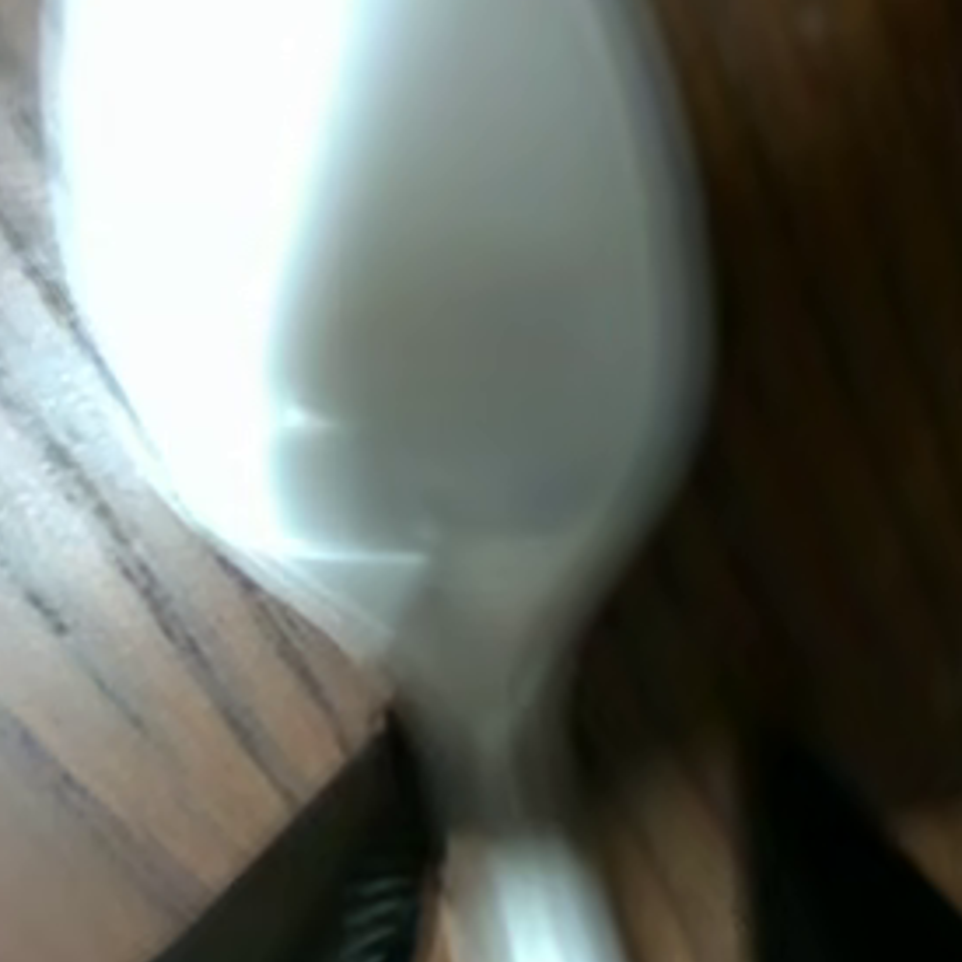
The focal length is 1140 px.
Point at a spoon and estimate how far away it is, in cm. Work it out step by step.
Pixel: (379, 246)
Endpoints: (117, 383), (701, 383)
Apparent span = 701 − 117 = 584 px
Physical span ≈ 4.0 cm
Distance = focal length × physical span ÷ apparent span = 1140 × 4.0 ÷ 584 = 7.8 cm
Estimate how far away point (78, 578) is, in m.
0.088
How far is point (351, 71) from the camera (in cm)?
6.9
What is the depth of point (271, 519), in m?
0.083
